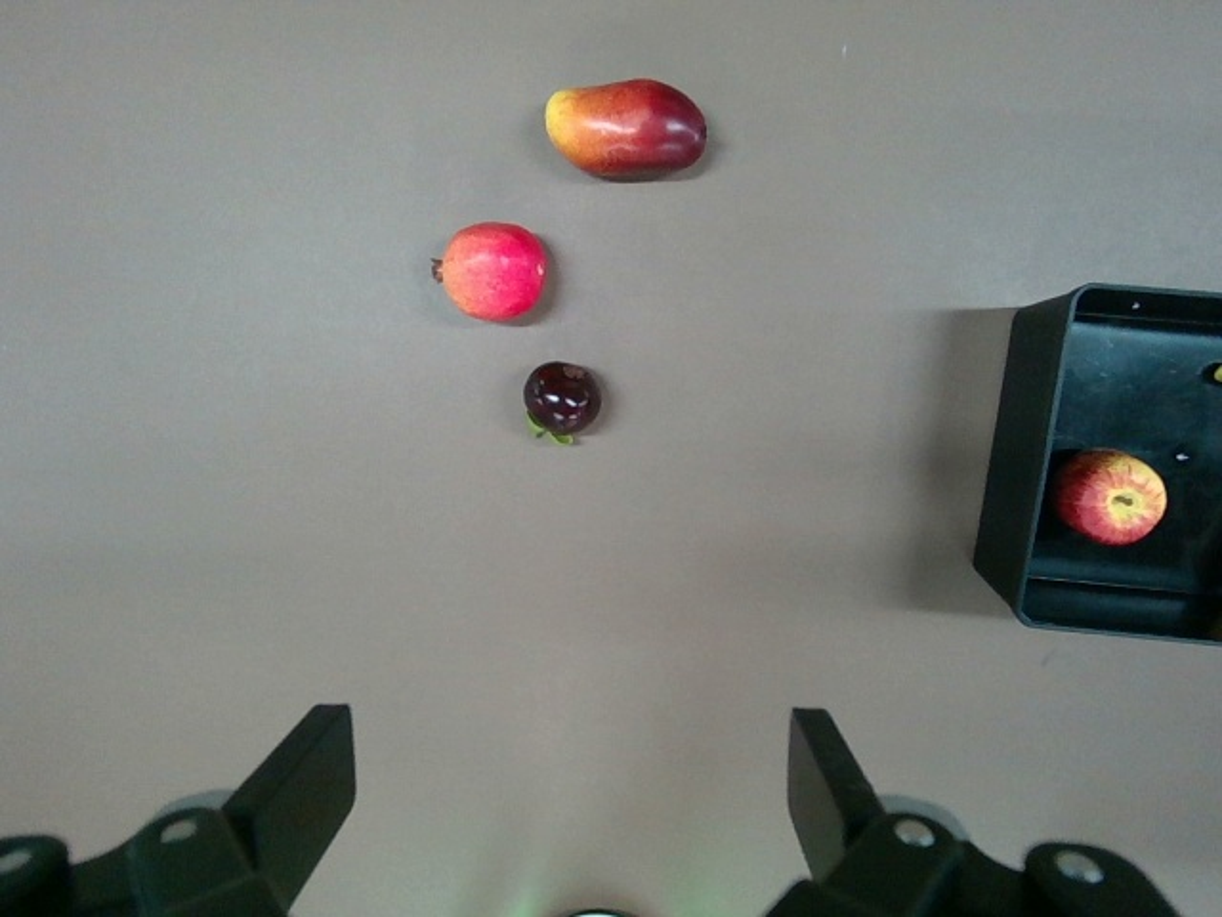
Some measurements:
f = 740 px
1. Can I get the width of the small dark round fruit, in centimetres? Just the number.
6.0
